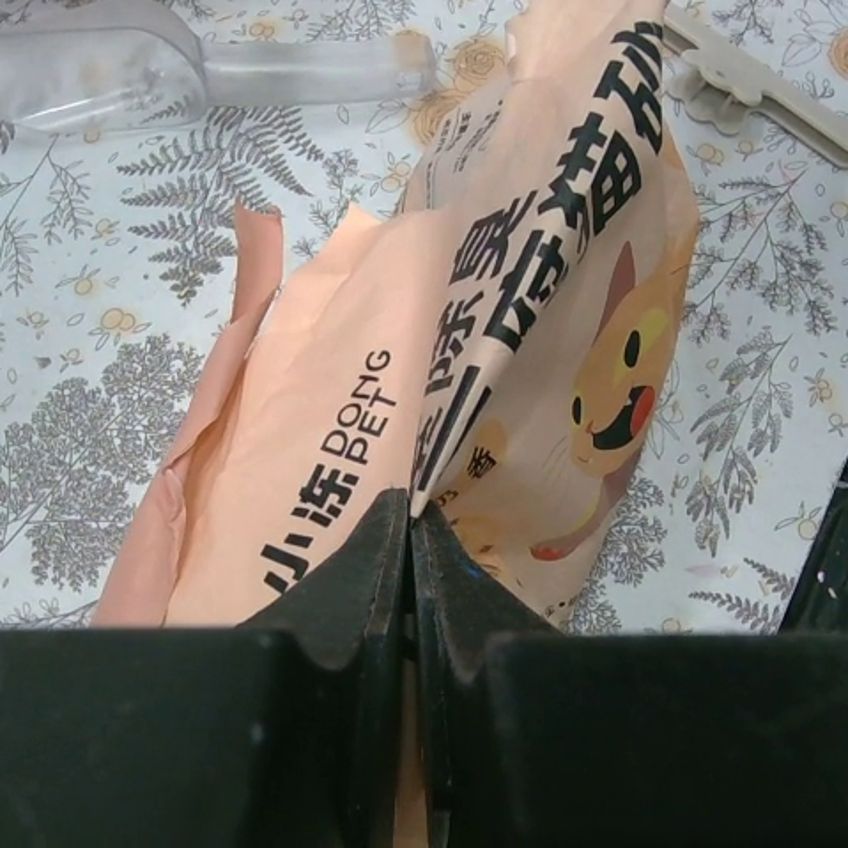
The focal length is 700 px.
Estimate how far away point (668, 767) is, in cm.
2.9
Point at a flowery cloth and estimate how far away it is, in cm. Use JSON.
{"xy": [46, 273], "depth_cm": 33.7}
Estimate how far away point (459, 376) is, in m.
0.14
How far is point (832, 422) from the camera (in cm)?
30.3
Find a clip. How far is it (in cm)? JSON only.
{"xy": [723, 85], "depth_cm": 33.2}
